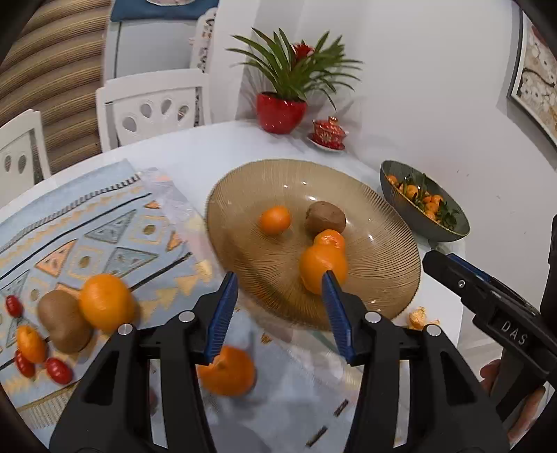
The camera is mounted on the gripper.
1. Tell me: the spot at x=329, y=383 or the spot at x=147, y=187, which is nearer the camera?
spot at x=329, y=383
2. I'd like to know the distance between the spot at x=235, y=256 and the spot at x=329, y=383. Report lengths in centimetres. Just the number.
16.8
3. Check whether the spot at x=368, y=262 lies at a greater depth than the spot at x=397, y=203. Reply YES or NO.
NO
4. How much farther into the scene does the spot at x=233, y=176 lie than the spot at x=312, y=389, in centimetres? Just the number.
11.6
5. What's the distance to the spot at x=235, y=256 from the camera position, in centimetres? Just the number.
23.6
